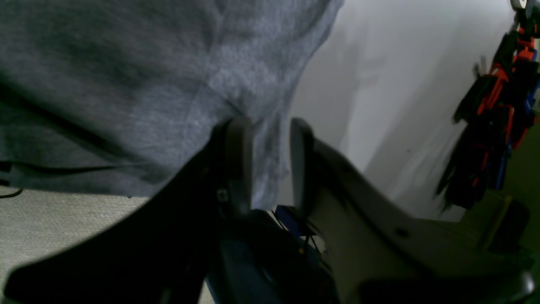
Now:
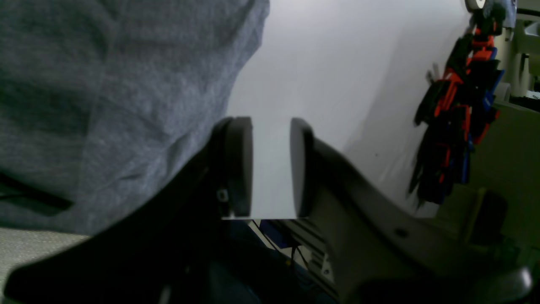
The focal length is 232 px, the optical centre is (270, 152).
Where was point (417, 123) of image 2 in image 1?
[456, 120]
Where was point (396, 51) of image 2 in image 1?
[445, 40]
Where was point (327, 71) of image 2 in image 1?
[369, 56]
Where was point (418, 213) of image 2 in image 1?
[443, 216]
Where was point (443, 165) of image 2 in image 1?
[479, 168]
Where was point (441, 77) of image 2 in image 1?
[488, 71]
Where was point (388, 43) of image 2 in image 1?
[437, 30]
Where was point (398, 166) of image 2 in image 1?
[429, 164]
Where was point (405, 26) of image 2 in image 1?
[457, 12]
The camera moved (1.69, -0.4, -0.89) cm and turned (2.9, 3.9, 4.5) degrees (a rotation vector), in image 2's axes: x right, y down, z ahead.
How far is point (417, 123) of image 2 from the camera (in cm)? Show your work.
Same point in image 1: (456, 120)
Lens distortion: small
Corrected for the turn = (456, 120) rotated by (-2.9, -3.9, -4.5) degrees = (428, 120)
Shift in x = 428 - 417 = 11 px
Pixels from centre = 428 - 270 = 158 px
Depth = (focal length × move right - pixels from centre × move ahead) / shift = (232 × 1.69 - 158 × (-0.89)) / 11 = (392.08 - (-140.62)) / 11 = 532.7 / 11 = 48.4 cm
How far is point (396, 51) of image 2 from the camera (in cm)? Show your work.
Same point in image 1: (445, 40)
Lens distortion: small
Corrected for the turn = (445, 40) rotated by (-2.9, -3.9, -4.5) degrees = (410, 47)
Shift in x = 410 - 396 = 14 px
Pixels from centre = 410 - 270 = 140 px
Depth = (focal length × move right - pixels from centre × move ahead) / shift = (232 × 1.69 - 140 × (-0.89)) / 14 = (392.08 - (-124.6)) / 14 = 516.68 / 14 = 36.9 cm
